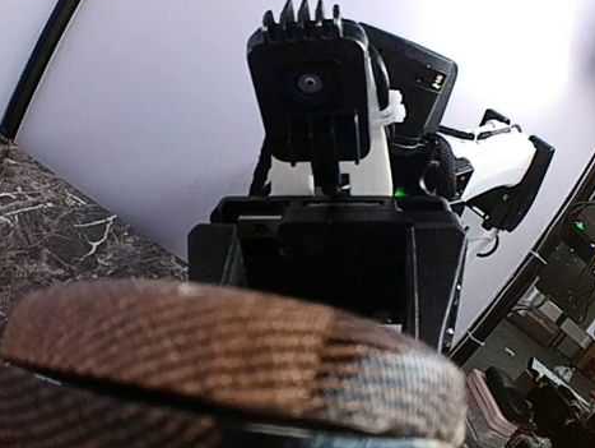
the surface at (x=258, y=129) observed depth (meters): 0.74
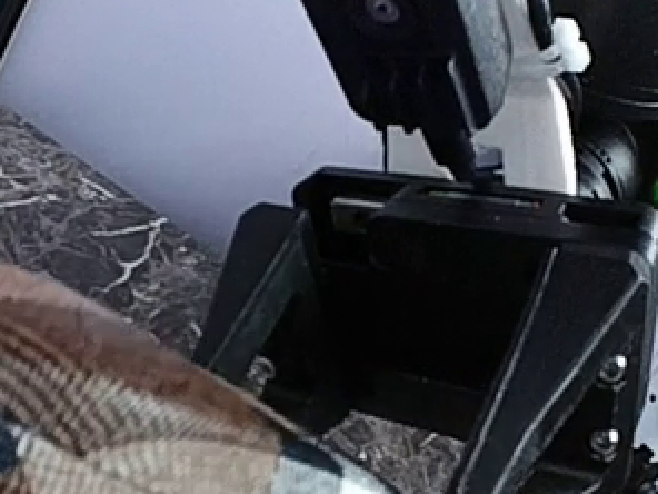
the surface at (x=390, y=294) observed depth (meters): 0.20
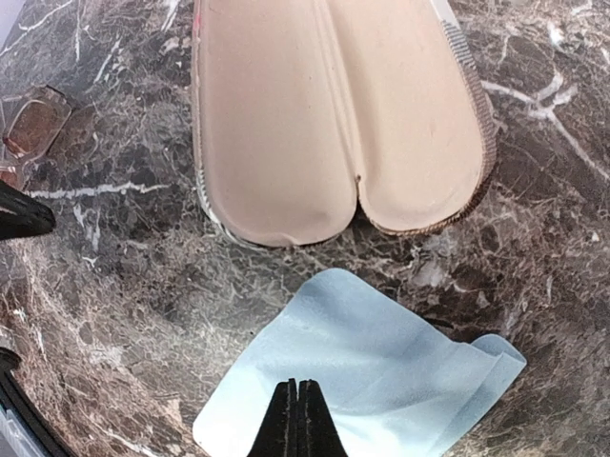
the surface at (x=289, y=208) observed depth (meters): 0.11
